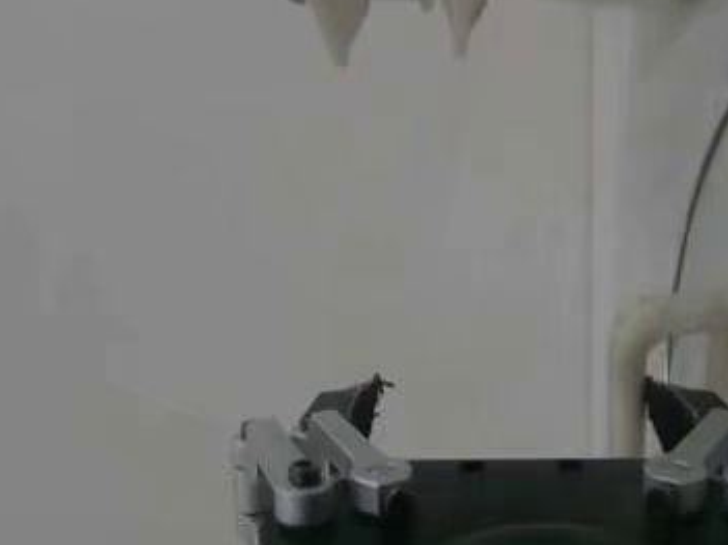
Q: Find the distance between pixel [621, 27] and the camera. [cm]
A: approx. 49.1 cm
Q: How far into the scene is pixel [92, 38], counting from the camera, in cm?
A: approx. 61.3 cm
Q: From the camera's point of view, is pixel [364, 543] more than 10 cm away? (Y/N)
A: Y
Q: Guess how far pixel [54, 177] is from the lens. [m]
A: approx. 0.608 m
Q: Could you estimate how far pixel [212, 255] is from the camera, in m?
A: approx. 0.598 m
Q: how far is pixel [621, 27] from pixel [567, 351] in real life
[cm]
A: approx. 27.2 cm
